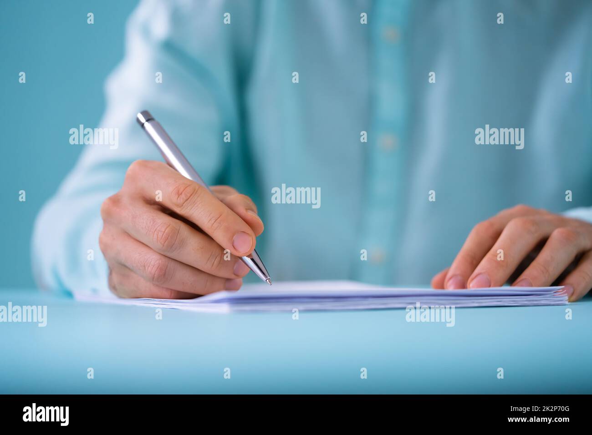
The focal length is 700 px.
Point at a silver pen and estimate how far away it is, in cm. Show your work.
Position in the image: (189, 174)
Edges: (141, 112), (270, 284)
Size in pixels = √((270 - 141)² + (284 - 112)²) = 215 px
Actual size ≈ 14.5 cm
Depth = focal length · actual size / size in pixels = 700 · 14.5 / 215 = 47.2 cm
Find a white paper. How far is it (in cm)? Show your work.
Position in the image: (344, 299)
Edges: (78, 299), (564, 295)
Size in pixels = √((564 - 78)² + (299 - 295)²) = 486 px
Actual size ≈ 27.9 cm
Depth = focal length · actual size / size in pixels = 700 · 27.9 / 486 = 40.2 cm
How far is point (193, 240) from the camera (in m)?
0.455
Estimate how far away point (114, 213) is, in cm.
49.0
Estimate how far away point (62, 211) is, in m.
0.637
